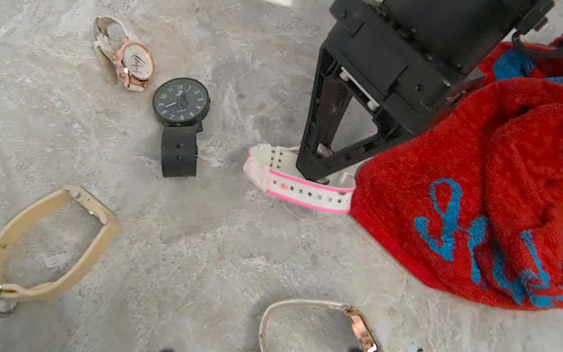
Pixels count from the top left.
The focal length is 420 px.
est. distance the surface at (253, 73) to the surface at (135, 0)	0.13 meters.
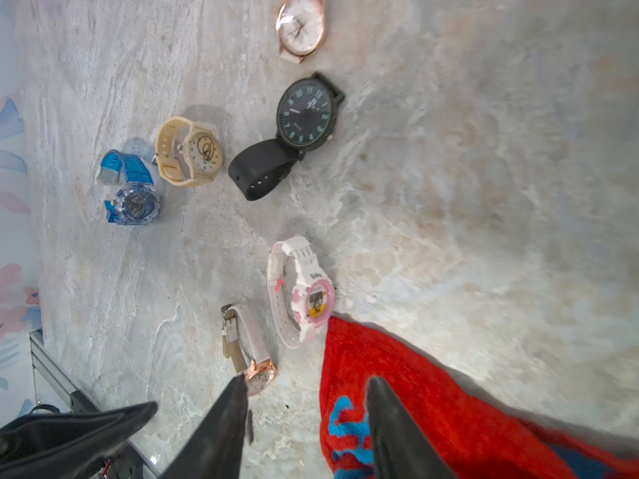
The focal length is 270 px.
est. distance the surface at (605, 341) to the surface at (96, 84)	0.47 meters.
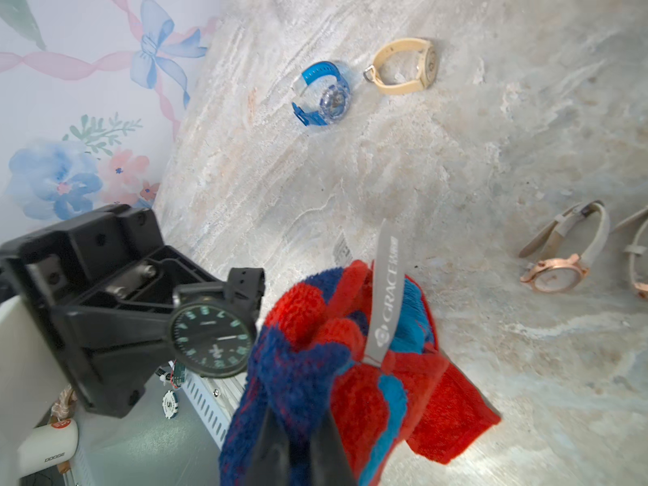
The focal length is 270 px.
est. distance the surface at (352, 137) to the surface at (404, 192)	0.09 meters.
